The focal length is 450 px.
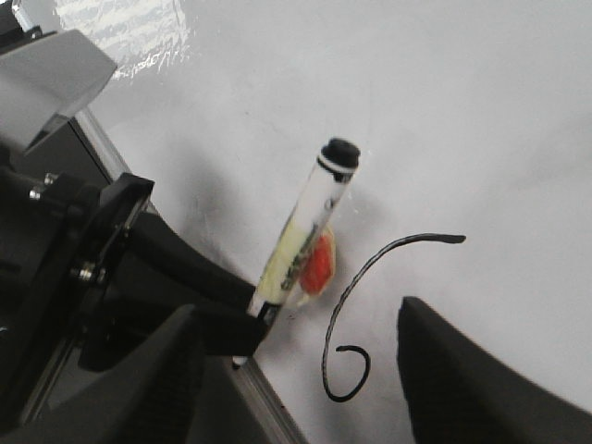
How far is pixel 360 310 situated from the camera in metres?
0.227

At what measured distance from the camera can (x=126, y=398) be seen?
0.072 meters

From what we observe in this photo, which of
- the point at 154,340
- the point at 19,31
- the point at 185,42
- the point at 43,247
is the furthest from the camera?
the point at 19,31

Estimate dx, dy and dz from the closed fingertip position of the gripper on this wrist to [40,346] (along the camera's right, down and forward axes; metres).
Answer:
(-0.086, 0.012, 0.033)

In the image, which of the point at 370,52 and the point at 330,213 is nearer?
the point at 330,213

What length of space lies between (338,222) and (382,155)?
1.65 inches

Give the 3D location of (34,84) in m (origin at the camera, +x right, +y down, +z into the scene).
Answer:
(-0.081, -0.039, 0.140)

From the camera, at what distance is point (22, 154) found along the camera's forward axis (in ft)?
0.484

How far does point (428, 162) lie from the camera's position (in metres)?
0.212

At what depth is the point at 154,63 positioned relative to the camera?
0.385 metres

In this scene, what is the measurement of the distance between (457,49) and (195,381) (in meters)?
0.182

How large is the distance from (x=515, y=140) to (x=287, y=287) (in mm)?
114

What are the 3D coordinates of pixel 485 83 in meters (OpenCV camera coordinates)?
(0.081, -0.056, 0.199)

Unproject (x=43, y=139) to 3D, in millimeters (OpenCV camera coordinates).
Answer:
(-84, -24, 150)

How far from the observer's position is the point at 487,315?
0.620ft

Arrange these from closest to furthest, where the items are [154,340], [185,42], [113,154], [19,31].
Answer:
1. [154,340]
2. [185,42]
3. [113,154]
4. [19,31]

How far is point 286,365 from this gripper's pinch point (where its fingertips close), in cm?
14.5

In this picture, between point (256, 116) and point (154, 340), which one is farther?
point (256, 116)

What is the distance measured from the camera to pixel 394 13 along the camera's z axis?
0.764 ft

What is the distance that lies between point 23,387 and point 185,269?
0.233 feet

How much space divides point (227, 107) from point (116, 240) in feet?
0.501

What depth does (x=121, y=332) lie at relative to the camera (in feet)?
0.588

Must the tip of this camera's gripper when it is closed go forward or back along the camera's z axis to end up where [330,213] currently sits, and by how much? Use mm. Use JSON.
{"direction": "forward", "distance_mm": 61}

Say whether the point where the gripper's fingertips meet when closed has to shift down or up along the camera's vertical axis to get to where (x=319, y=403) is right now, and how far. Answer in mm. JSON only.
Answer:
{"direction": "down", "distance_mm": 67}

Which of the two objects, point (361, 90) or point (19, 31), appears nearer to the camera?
point (361, 90)

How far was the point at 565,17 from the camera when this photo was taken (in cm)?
18.2

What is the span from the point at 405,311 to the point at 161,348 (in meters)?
0.054
